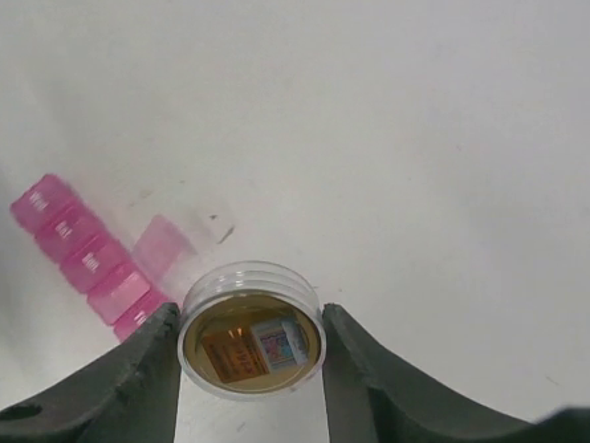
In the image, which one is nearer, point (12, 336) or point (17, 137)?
point (12, 336)

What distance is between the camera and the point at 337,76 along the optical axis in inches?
15.46

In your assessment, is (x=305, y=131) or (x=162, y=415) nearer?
(x=162, y=415)

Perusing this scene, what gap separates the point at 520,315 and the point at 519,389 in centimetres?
4.7

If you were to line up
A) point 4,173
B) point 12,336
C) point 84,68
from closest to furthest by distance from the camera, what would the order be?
point 12,336 < point 4,173 < point 84,68

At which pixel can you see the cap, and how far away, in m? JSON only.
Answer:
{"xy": [251, 336], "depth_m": 0.131}

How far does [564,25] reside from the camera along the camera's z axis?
404mm

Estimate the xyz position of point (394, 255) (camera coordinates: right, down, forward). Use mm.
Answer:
(66, 23, 353)

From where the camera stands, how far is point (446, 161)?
37.2 cm

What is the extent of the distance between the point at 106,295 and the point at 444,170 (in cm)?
24.5

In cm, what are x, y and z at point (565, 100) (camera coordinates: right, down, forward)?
(19.3, -8.6, 38.6)

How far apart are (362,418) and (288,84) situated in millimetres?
330

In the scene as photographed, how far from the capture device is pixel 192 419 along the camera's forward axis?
1.054 ft

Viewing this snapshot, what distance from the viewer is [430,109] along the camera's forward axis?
384mm

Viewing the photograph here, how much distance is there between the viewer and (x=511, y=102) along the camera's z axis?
38.6cm

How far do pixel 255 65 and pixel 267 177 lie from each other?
91 millimetres

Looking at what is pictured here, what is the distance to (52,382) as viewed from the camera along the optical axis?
32.7cm

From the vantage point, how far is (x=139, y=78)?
0.393 metres
